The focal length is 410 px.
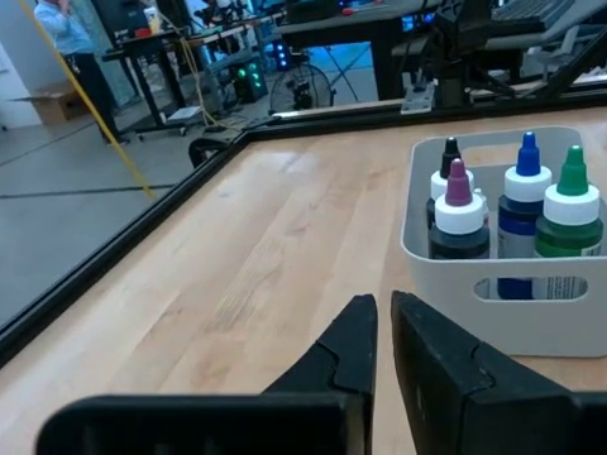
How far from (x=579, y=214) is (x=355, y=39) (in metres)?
0.975

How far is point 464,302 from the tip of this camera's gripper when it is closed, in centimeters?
14.3

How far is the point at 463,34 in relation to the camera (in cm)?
57.0

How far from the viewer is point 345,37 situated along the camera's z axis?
106.7 centimetres

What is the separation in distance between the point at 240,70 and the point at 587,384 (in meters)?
4.395

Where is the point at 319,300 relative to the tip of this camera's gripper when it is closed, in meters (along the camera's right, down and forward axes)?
(-0.006, 0.040, 0.232)

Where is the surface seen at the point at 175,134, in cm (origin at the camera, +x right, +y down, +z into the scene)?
(-122.7, -89.6, 409.0)

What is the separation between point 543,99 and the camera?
59.0 centimetres

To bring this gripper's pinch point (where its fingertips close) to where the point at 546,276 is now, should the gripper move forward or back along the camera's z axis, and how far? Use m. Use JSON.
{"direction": "forward", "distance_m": 0.096}

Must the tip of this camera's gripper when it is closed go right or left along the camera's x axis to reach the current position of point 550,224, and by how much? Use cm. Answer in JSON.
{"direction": "right", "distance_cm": 11.7}

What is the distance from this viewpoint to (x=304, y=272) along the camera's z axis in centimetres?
37.9

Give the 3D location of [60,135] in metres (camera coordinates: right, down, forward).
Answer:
(-2.866, -1.084, 5.113)

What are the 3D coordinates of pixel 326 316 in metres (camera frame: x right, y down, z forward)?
(0.019, 0.070, 0.322)

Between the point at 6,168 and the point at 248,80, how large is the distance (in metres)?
2.541

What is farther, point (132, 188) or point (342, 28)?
point (132, 188)

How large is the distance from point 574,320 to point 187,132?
408.9 cm

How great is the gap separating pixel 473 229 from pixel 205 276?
26.9 centimetres

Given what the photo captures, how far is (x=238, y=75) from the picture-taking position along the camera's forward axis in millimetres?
4214

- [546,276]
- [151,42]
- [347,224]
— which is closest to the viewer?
[546,276]

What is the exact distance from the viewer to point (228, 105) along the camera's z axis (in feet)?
13.833

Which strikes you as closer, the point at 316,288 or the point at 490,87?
the point at 316,288

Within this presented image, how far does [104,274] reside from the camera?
0.458 metres

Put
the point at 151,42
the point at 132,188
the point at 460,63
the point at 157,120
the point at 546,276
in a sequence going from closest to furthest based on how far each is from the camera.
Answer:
1. the point at 546,276
2. the point at 460,63
3. the point at 132,188
4. the point at 151,42
5. the point at 157,120

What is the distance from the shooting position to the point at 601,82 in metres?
0.604

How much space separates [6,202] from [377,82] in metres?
3.403

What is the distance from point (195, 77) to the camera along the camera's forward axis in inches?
149.56
